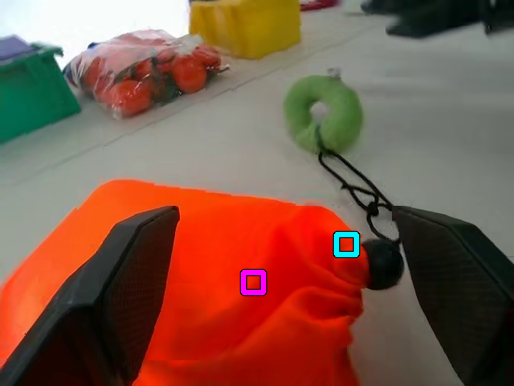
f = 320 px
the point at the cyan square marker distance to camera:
0.10m
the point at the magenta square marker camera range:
0.10m
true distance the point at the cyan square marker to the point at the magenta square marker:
0.03m
